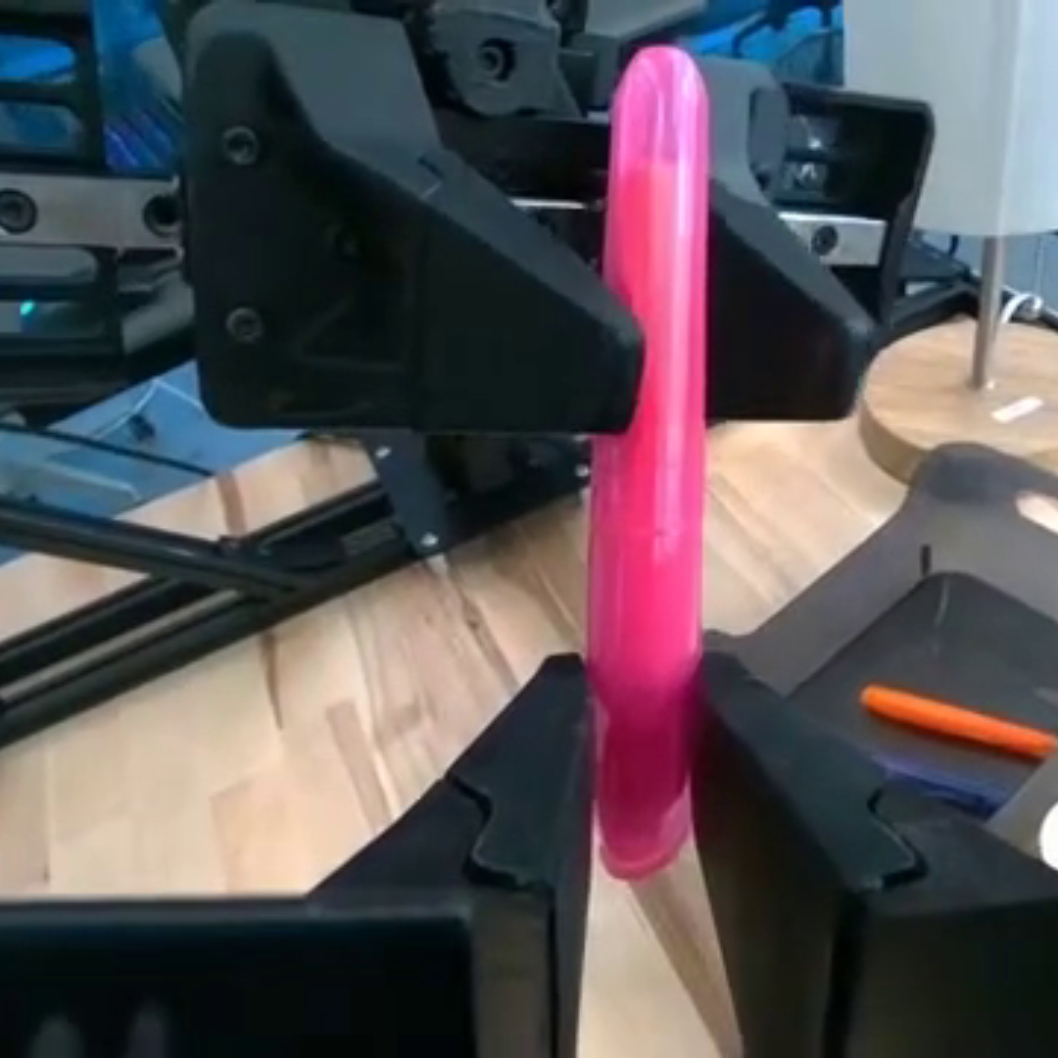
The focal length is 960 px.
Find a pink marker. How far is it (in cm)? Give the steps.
Location: (650, 459)
Opposite edges: (593, 461), (702, 464)
Size in the image = √((702 - 593)² + (464 - 461)²) = 109 px
True size ≈ 1.1 cm
Depth = focal length × true size / size in the image = 960 × 1.1 / 109 = 9.7 cm
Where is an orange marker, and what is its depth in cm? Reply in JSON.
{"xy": [912, 709], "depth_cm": 44.5}
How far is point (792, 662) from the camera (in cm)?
46.9
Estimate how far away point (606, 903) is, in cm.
42.3
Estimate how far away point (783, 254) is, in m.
0.13
